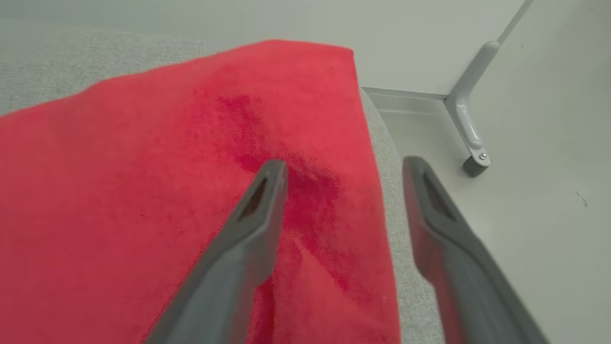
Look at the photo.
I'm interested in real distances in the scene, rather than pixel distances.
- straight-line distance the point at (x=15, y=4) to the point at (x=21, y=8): 0.9 centimetres
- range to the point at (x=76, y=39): 28.6 centimetres
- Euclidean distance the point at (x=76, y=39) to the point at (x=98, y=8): 35.7 centimetres
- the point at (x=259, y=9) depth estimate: 59.7 centimetres
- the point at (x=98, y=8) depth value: 57.5 centimetres
